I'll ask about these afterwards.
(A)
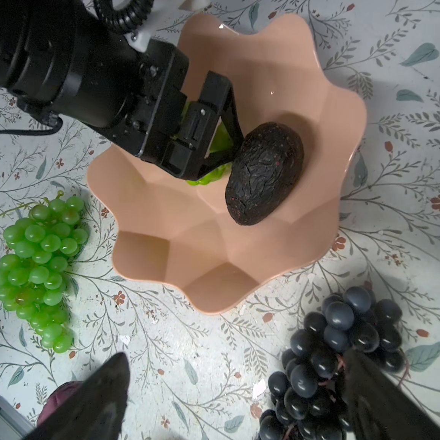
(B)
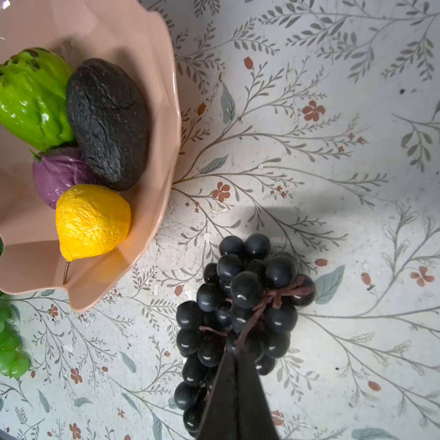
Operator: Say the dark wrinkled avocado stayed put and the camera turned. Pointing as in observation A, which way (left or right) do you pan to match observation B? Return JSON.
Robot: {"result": "right"}
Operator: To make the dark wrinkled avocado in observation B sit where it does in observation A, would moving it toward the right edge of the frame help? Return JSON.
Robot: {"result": "yes"}
